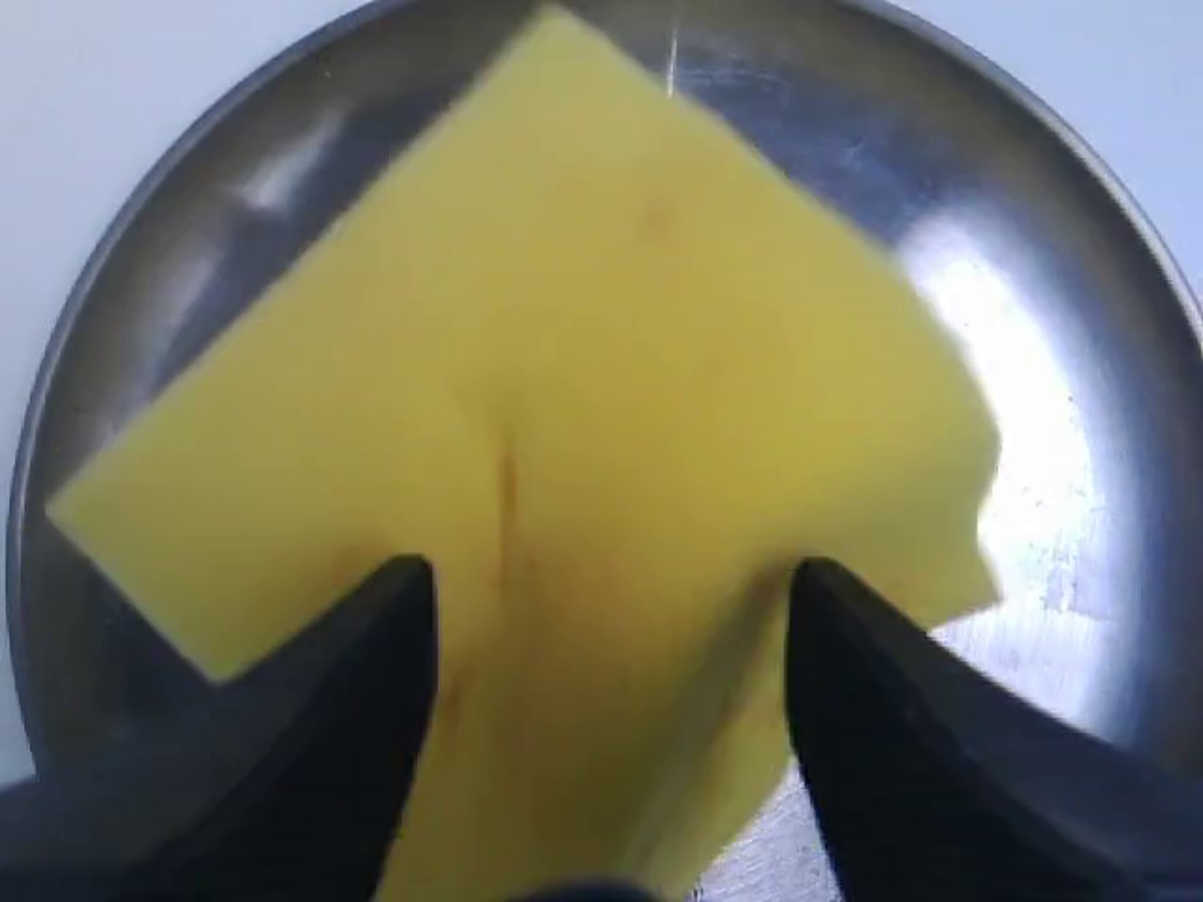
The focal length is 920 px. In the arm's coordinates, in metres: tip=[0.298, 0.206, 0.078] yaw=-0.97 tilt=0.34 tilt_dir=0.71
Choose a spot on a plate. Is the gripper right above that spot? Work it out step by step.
Plate: pixel (1081, 264)
Going straight down, the gripper lands at: (613, 569)
Gap right in the picture ≈ 0.096 m
Gap up in the picture ≈ 0.065 m
Picture right, in the arm's axes = (cos(yaw), sin(yaw)) = (cos(-0.97), sin(-0.97)) = (0.565, -0.825)
Picture up, in the arm's axes = (-sin(yaw), cos(yaw)) = (0.825, 0.565)
Move = gap right * picture right + gap up * picture up = 0.096 * (0.565, -0.825) + 0.065 * (0.825, 0.565) = (0.108, -0.042) m
Target = tip + move = (0.298, 0.206) + (0.108, -0.042) = (0.406, 0.164) m
Length of the move = sqrt(0.108^2 + (-0.042)^2) = 0.116 m
Lined up (within 0.02 m)? 0.116 >= 0.02, so no
